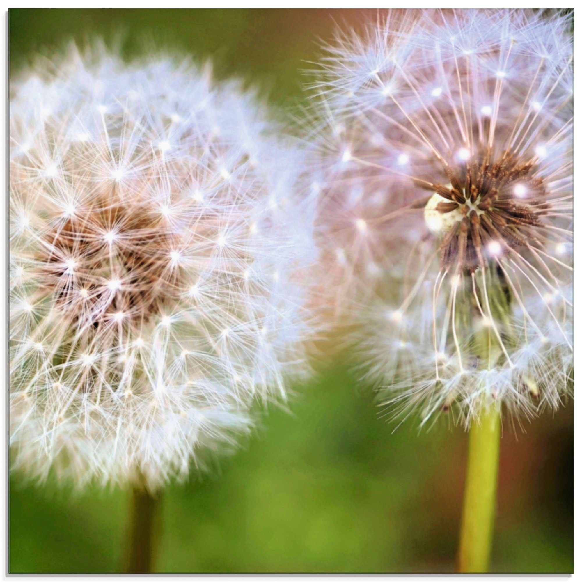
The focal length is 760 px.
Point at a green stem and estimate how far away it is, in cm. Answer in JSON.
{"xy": [480, 493], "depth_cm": 8.3}
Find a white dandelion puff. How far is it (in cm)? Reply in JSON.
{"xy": [146, 267], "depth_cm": 7.7}
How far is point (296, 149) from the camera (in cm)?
8.1
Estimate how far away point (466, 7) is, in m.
0.082
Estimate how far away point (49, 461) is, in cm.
8.2
